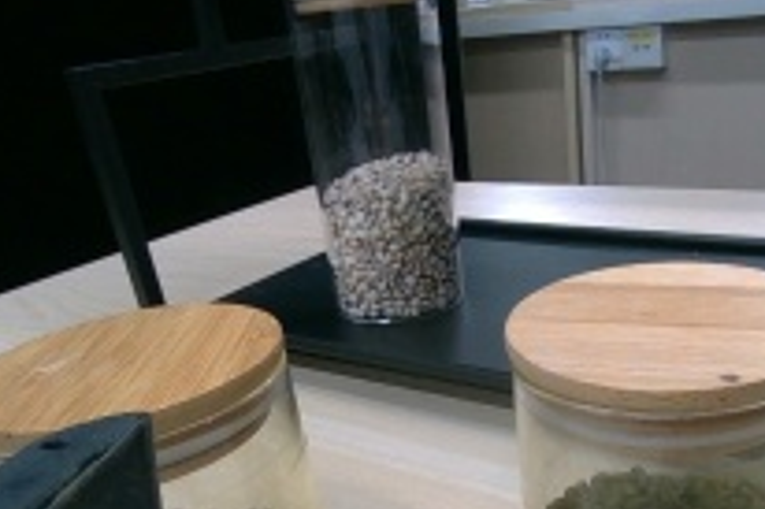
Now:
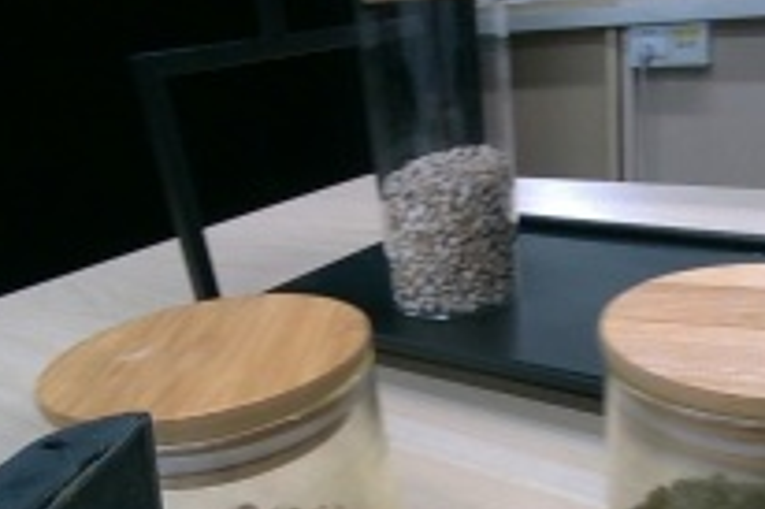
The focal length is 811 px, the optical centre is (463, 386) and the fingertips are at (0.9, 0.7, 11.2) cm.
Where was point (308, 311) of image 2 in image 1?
[225, 319]
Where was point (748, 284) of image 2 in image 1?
[651, 282]
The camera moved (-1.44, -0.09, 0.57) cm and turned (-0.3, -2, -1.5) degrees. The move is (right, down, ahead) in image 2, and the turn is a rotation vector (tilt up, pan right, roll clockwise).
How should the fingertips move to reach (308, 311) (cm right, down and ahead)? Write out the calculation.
In image 1: (225, 319)
Lens distortion: small
Without the rotation = (225, 319) rotated by (0.3, 2, 1.5) degrees = (257, 310)
Parallax in x = 257 − 308 = -51 px
Pixels from centre = 257 − 463 = -206 px
Depth = (focal length × move right − pixels from centre × move ahead) / parallax = (811 × (-1.44) − (-206) × 0.57) / (-51) = (-1167.84 − (-117.42)) / (-51) = -1050.42 / (-51) = 20.6 cm
Right of the camera = (x − centre x) × depth / focal length = (308 − 463) × 20.6 / 811 = -3.9 cm
Down from the camera = (y − centre y) × depth / focal length = (311 − 386) × 20.6 / 811 = -1.9 cm
From the fingertips = (right, down, depth) − fingertips = (-3.9, -1.9, 20.6) − (0.9, 0.7, 11.2) = (-4.8, -2.6, 9.4) cm
Would closing now pinch that exact spot? no
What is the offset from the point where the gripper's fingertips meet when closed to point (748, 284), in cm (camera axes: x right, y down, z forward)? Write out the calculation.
In image 1: (651, 282)
Lens distortion: small
Without the rotation = (651, 282) rotated by (0.3, 2, 1.5) degrees = (684, 282)
Parallax in x = 684 − 748 = -64 px
Pixels from centre = 684 − 463 = 221 px
Depth = (focal length × move right − pixels from centre × move ahead) / parallax = (811 × (-1.44) − 221 × 0.57) / (-64) = (-1167.84 − 125.97) / (-64) = -1293.81 / (-64) = 20.2 cm
Right of the camera = (x − centre x) × depth / focal length = (748 − 463) × 20.2 / 811 = 7.1 cm
Down from the camera = (y − centre y) × depth / focal length = (284 − 386) × 20.2 / 811 = -2.5 cm
From the fingertips = (right, down, depth) − fingertips = (7.1, -2.5, 20.2) − (0.9, 0.7, 11.2) = (6.2, -3.2, 9.0) cm
Would closing now pinch that exact spot? no
